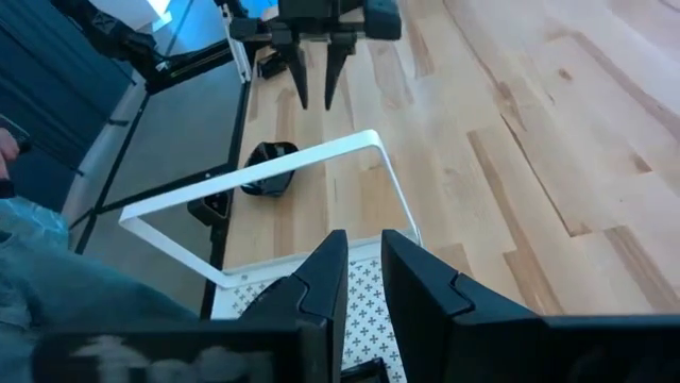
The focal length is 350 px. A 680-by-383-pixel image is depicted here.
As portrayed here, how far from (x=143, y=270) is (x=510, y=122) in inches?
70.56

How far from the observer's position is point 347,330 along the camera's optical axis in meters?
0.318

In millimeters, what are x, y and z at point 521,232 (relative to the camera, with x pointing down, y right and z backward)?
(40, 167, -314)

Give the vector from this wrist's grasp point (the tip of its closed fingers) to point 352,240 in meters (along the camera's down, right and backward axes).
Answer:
(0.037, 0.004, -0.265)

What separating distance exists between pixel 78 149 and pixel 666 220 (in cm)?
318.3

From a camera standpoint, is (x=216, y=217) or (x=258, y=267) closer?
(x=258, y=267)

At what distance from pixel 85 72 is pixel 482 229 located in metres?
3.419

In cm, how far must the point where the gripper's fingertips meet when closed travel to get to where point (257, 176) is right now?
16.1

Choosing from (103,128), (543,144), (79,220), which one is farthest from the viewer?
(103,128)

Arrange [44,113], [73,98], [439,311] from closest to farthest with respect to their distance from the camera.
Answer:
[439,311] → [44,113] → [73,98]

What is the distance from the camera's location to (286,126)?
0.540 metres

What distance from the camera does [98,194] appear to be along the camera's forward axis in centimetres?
228.8

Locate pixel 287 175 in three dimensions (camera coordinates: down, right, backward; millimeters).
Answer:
(-18, -66, -444)

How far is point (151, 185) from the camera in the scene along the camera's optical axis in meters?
2.111

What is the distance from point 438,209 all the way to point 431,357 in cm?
30.3

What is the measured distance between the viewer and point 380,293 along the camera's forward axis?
1.076ft

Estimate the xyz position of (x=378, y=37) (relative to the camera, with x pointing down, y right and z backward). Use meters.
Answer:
(-0.160, 0.042, -0.365)

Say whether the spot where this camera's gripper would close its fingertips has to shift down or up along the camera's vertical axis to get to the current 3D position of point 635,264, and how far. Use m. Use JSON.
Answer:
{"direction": "down", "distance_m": 0.041}

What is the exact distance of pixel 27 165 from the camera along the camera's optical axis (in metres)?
2.183

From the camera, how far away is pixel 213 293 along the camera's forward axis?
0.394 m

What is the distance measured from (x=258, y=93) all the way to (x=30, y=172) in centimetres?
239.4

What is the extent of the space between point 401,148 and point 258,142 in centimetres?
23.4

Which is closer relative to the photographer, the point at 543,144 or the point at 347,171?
the point at 543,144

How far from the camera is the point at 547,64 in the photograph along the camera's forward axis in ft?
1.380

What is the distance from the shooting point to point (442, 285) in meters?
0.071

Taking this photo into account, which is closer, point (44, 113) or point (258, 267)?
point (258, 267)

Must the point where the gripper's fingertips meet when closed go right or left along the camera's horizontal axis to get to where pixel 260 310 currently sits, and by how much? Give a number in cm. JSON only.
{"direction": "left", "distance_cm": 2.4}
